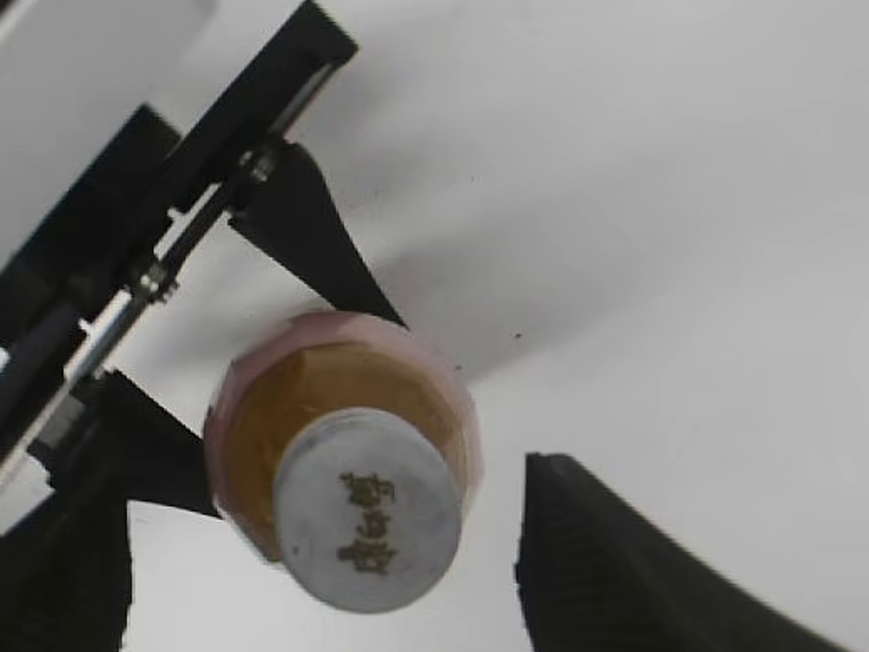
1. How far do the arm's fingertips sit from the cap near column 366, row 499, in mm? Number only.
10
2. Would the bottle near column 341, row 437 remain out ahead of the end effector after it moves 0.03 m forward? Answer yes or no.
no
